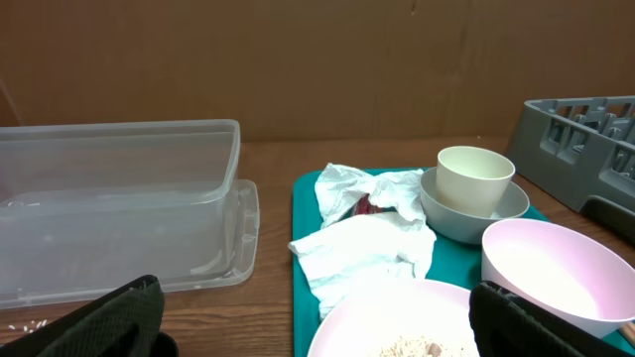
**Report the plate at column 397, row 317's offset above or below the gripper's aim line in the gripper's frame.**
15 cm down

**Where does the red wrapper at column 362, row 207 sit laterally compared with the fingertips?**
5 cm to the right

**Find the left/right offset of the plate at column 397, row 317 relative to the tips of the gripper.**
7 cm to the right

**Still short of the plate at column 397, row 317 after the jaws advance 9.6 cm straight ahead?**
Yes

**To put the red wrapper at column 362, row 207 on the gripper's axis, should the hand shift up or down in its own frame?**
Down

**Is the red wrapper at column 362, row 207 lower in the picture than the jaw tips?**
No

